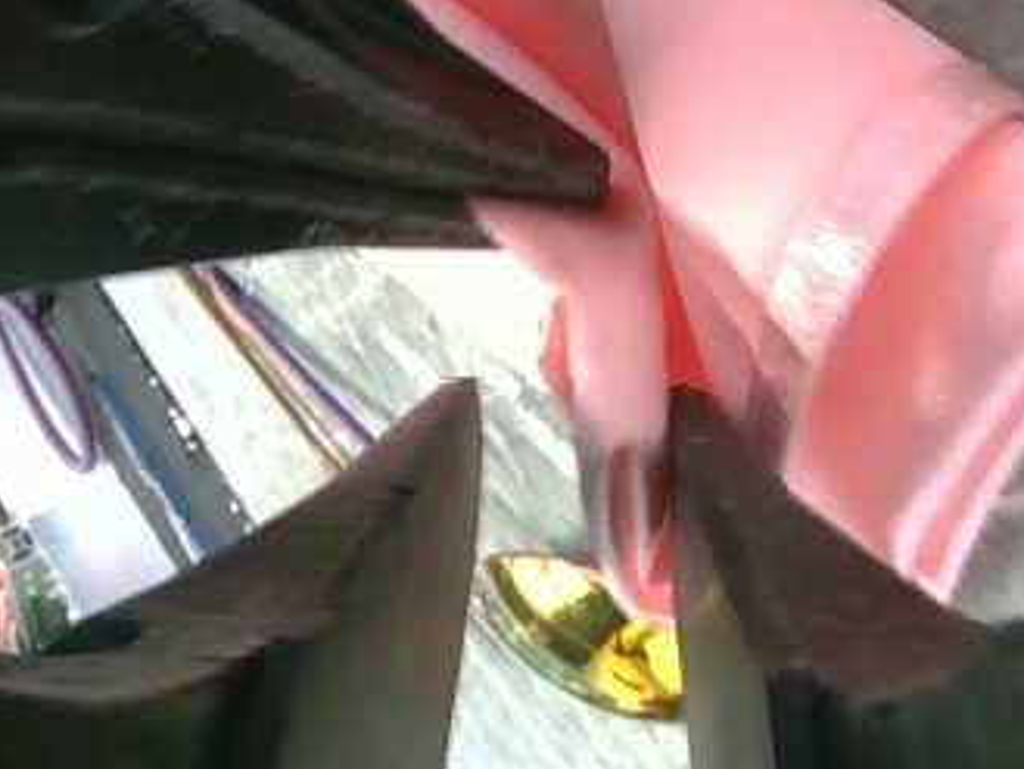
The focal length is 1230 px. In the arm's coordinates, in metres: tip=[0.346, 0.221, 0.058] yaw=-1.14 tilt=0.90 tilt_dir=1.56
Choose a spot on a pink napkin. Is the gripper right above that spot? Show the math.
Pink napkin: at (841, 241)
Going straight down, the gripper lands at: (587, 405)
Offset right in the picture: about 0.025 m
Offset up in the picture: about 0.029 m
Picture right, in the arm's axes = (cos(yaw), sin(yaw)) = (cos(-1.14), sin(-1.14)) = (0.418, -0.909)
Picture up, in the arm's axes = (-sin(yaw), cos(yaw)) = (0.909, 0.418)
Move = offset right * picture right + offset up * picture up = 0.025 * (0.418, -0.909) + 0.029 * (0.909, 0.418) = (0.037, -0.011) m
Goal = tip + move = (0.346, 0.221) + (0.037, -0.011) = (0.383, 0.210) m
Length of the move = sqrt(0.037^2 + (-0.011)^2) = 0.039 m
Lined up (within 0.02 m)? 0.039 >= 0.02, so no
